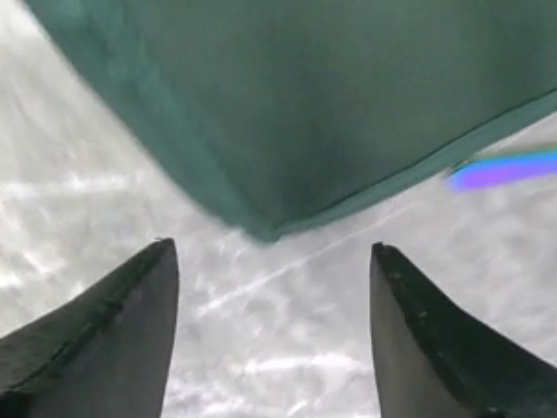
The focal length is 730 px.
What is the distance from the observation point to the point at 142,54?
20.8cm

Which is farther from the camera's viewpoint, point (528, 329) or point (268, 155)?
point (528, 329)

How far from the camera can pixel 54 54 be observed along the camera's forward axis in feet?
0.674

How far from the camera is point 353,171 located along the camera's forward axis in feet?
0.784

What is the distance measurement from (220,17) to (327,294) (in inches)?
4.44

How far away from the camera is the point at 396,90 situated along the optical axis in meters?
0.223

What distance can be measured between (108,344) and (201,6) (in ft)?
0.421

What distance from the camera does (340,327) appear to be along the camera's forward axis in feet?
0.919

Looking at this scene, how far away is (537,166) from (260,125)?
96mm

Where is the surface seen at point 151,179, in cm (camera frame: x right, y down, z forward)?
(-4.0, -1.0, 23.3)

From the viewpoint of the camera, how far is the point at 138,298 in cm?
11.3

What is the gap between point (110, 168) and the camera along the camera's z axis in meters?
0.229

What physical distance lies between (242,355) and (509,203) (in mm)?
115

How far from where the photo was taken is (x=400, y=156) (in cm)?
23.8

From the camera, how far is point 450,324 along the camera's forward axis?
0.329 feet

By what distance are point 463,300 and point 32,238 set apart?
0.157 metres

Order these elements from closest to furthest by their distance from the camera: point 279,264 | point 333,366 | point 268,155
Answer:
point 268,155 → point 279,264 → point 333,366

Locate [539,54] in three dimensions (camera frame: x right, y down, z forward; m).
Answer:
(0.081, -0.048, 0.222)

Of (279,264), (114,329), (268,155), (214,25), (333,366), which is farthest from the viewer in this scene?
(333,366)

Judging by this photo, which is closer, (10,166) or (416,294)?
(416,294)

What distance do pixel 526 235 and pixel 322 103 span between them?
96 mm

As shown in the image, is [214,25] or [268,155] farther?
[268,155]

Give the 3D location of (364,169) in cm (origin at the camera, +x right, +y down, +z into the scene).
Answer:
(2.8, -1.3, 23.9)
